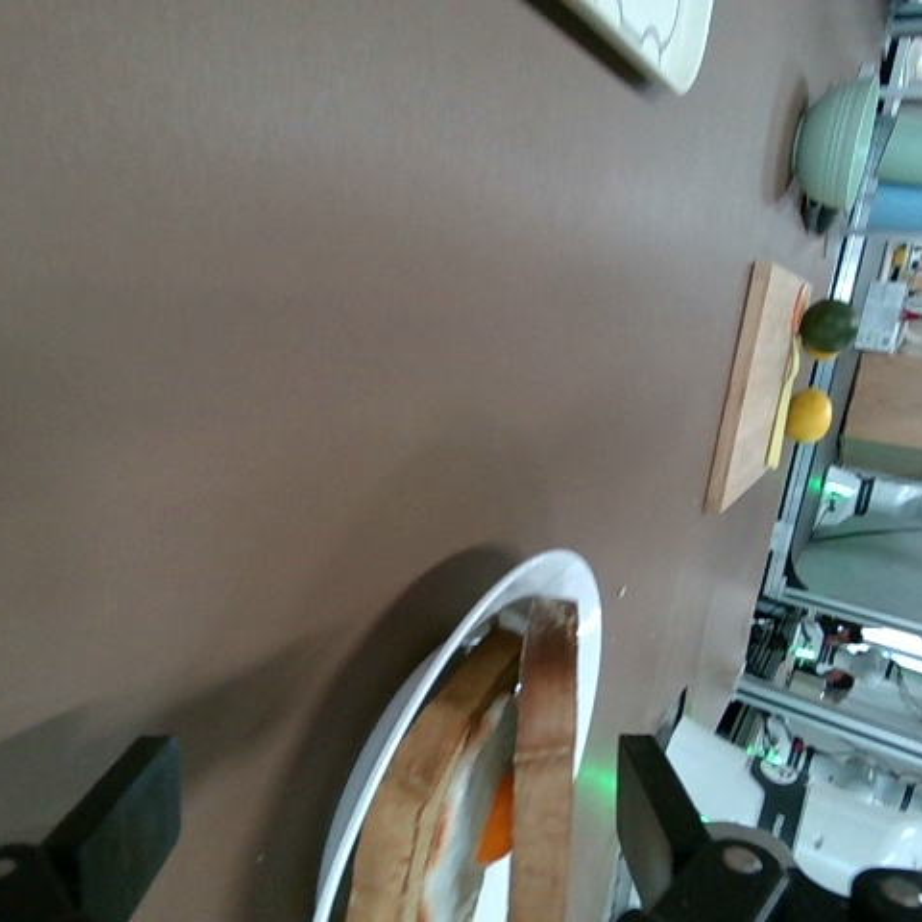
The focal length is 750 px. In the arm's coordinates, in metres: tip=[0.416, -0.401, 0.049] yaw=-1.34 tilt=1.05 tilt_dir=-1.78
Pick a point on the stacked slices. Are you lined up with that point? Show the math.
Stacked slices: at (490, 796)
Spot straight below the gripper: (229, 665)
Offset right in the image ≈ 0.068 m
Offset up in the image ≈ -0.094 m
Image right, in the arm's axes = (cos(yaw), sin(yaw)) = (cos(-1.34), sin(-1.34)) = (0.229, -0.973)
Image up, in the arm's axes = (-sin(yaw), cos(yaw)) = (0.973, 0.229)
Move = offset right × image right + offset up × image up = 0.068 × (0.229, -0.973) + (-0.094) × (0.973, 0.229) = (-0.076, -0.088) m
New position = tip + move = (0.416, -0.401) + (-0.076, -0.088) = (0.340, -0.489) m
Length of the move = √((-0.076)² + (-0.088)²) = 0.116 m
Lined up (within 0.02 m)? 0.116 ≥ 0.02, so no
